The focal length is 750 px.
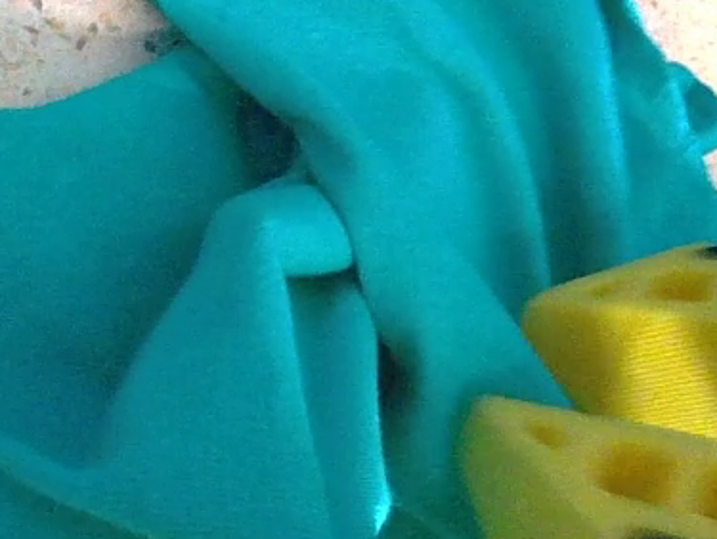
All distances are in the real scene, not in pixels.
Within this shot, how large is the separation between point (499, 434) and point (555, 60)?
103 mm

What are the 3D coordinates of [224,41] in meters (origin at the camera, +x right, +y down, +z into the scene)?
(-0.027, -0.046, 0.154)

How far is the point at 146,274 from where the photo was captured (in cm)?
14.3

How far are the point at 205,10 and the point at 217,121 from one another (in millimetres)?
22

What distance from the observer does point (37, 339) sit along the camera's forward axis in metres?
0.128

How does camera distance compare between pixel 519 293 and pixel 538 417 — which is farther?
pixel 519 293

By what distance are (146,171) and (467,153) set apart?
68 mm

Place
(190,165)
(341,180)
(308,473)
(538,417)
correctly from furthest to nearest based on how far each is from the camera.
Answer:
(190,165), (341,180), (538,417), (308,473)

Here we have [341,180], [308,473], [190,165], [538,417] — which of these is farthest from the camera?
[190,165]

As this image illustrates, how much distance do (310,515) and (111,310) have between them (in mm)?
72

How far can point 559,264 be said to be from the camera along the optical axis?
0.180 meters

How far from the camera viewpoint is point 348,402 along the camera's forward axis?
4.31 inches

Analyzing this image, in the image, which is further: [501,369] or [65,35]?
[65,35]

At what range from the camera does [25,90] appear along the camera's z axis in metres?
0.148

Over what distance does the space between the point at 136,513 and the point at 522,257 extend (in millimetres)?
106

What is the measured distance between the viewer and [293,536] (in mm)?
80

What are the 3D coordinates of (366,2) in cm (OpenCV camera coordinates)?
(0.2, -5.7, 16.5)

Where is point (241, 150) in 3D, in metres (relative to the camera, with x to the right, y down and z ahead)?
(-0.025, -0.026, 0.163)

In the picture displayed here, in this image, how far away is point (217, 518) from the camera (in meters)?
0.084

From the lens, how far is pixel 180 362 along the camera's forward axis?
101mm

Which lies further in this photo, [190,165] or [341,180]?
[190,165]

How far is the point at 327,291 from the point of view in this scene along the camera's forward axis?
0.413ft
